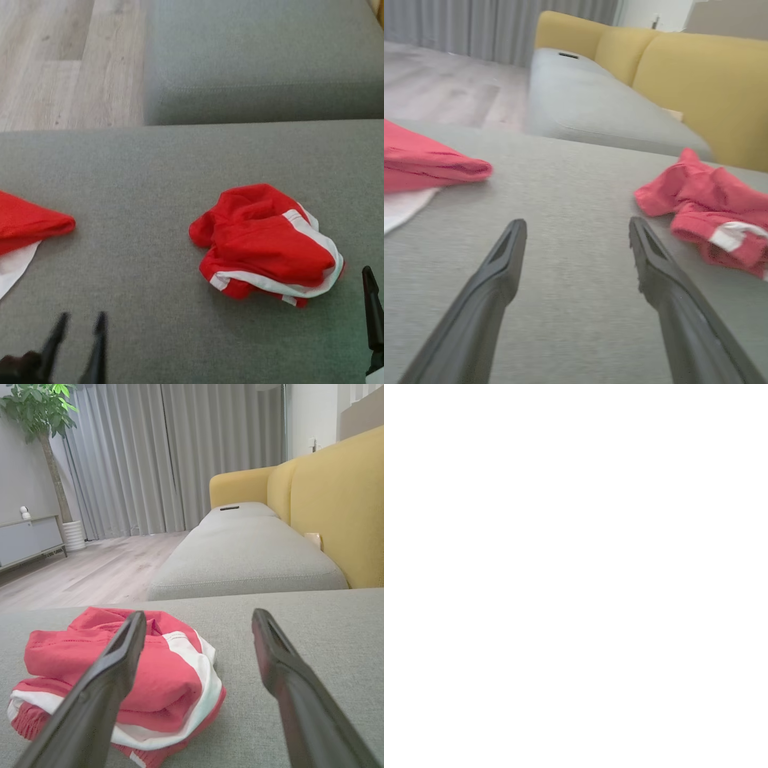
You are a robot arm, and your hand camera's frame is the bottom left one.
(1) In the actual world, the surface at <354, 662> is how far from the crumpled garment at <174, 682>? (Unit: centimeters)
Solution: Approx. 20.5cm.
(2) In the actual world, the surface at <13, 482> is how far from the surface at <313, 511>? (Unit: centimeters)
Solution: Approx. 325.9cm.
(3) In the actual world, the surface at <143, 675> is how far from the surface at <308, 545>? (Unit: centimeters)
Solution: Approx. 82.8cm.
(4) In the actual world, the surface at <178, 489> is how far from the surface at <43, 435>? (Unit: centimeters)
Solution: Approx. 177.3cm.
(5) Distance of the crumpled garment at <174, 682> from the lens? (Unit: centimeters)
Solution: Approx. 19.2cm.
